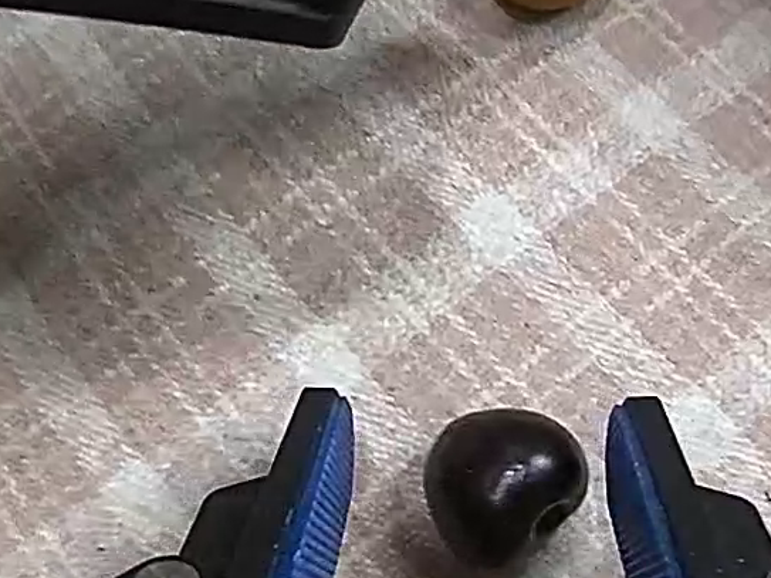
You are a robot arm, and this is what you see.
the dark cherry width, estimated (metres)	0.024
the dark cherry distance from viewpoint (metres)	0.120
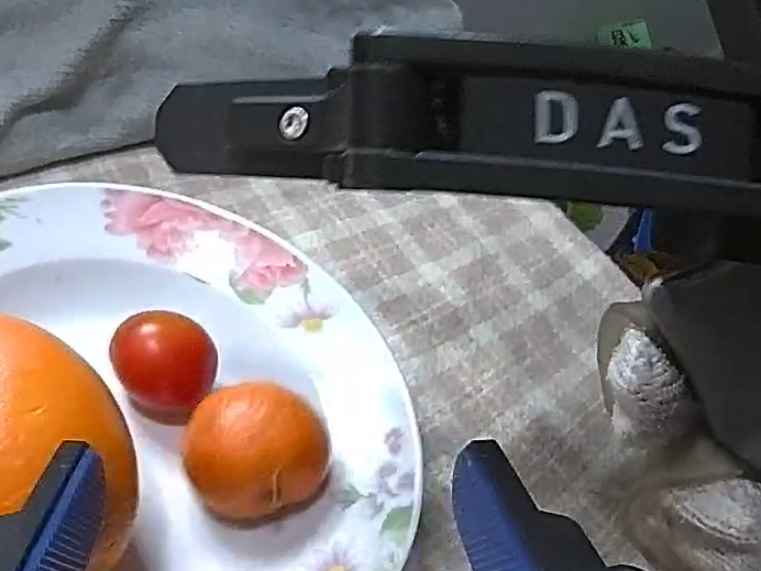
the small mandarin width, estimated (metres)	0.039
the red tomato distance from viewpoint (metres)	0.189
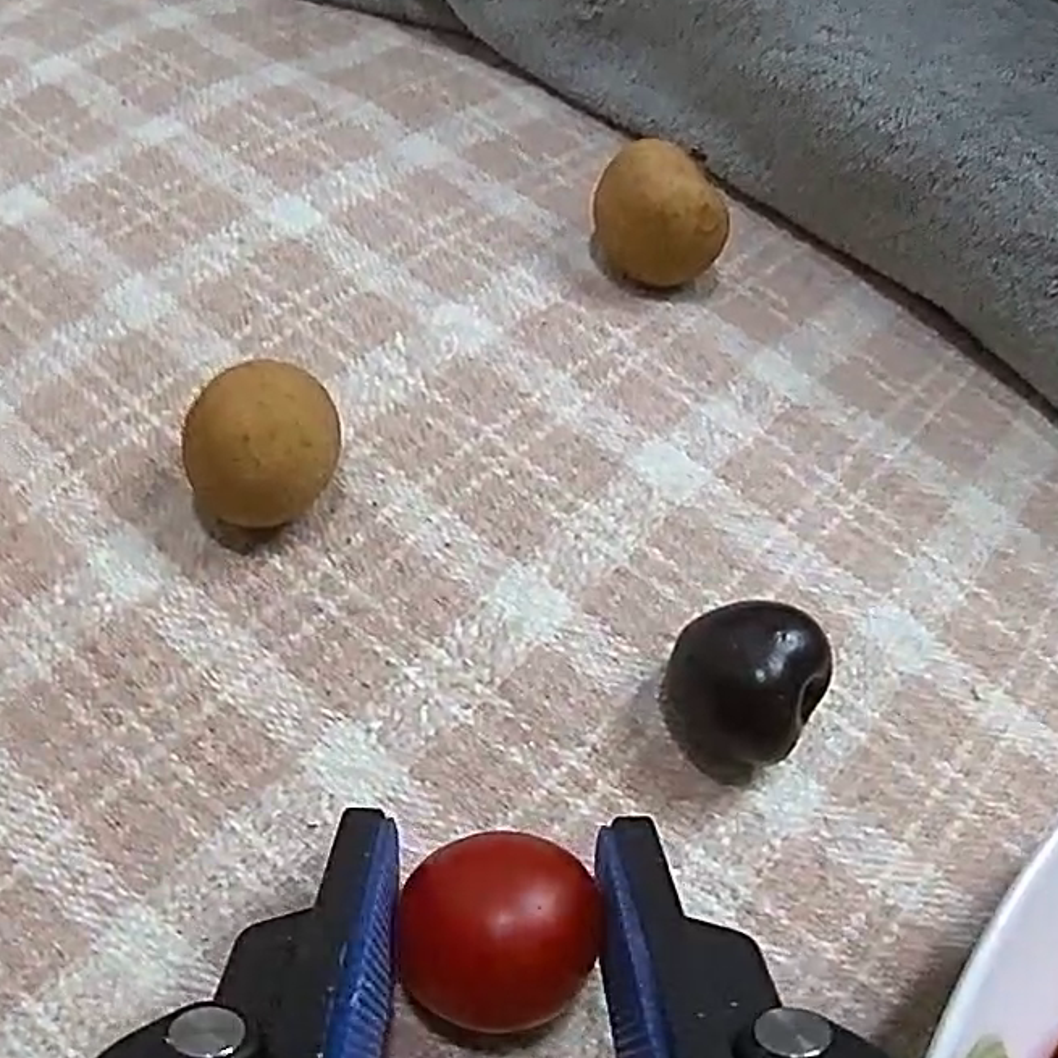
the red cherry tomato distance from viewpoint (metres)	0.109
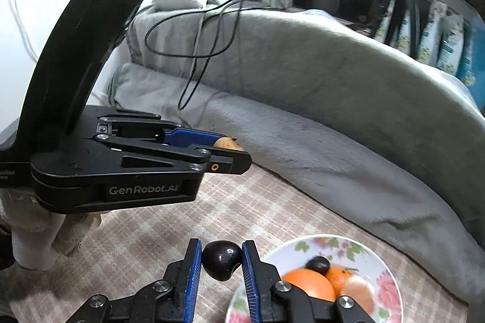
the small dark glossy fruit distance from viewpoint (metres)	0.116
